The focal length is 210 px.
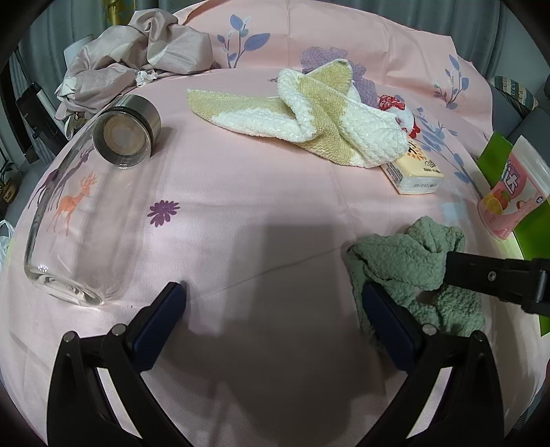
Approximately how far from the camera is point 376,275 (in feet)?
0.330

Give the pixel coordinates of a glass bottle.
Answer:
(79, 206)

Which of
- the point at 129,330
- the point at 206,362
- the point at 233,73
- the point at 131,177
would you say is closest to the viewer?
the point at 129,330

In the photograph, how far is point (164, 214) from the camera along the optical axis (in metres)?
0.130

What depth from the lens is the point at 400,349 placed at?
0.061 m

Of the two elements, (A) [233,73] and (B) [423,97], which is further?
(B) [423,97]

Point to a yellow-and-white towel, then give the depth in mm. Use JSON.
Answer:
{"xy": [309, 113], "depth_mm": 146}

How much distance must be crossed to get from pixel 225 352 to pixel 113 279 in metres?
0.083

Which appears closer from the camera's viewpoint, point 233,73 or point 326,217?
point 326,217

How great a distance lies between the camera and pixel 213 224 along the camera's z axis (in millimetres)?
128

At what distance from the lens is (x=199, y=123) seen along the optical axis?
19.9 cm

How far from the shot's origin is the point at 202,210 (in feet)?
0.438

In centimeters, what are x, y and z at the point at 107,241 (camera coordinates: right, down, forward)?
(-11.9, 1.2, 11.4)

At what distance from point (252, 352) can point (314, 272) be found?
2.13 inches

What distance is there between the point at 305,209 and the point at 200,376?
116 mm

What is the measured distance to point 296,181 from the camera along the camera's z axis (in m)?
0.152

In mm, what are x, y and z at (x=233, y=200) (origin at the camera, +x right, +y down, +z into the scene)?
(-28, -16, 139)

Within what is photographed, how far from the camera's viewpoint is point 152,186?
14.5 centimetres

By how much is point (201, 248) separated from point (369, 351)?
0.110m
